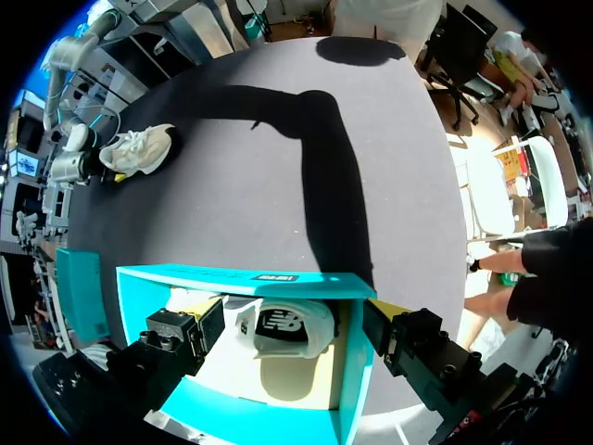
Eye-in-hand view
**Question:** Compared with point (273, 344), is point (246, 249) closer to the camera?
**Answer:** No

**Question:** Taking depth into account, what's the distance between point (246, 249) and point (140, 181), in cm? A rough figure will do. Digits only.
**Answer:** 38

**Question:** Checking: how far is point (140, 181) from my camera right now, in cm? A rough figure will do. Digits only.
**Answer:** 40

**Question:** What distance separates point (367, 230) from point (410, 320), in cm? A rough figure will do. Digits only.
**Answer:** 25

